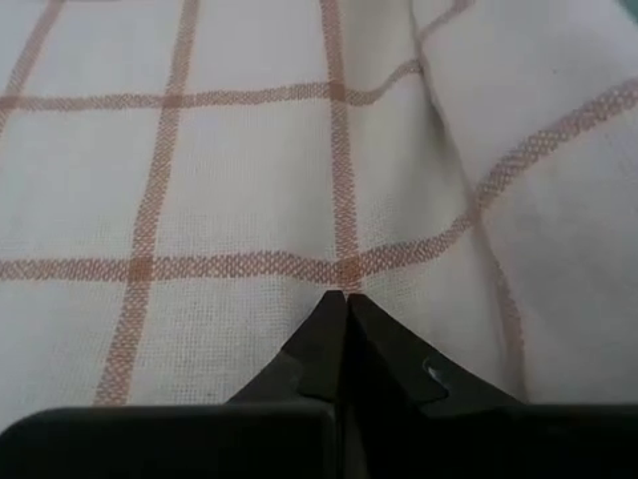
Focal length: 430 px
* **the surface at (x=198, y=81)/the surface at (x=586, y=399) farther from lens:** the surface at (x=198, y=81)
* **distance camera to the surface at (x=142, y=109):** 14.9 centimetres
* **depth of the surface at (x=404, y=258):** 12.1 centimetres
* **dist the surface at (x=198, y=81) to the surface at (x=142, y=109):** 2.2 centimetres
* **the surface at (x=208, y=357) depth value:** 11.3 centimetres
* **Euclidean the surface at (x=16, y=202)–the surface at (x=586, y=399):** 16.5 centimetres
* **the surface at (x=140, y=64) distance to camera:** 15.7 centimetres
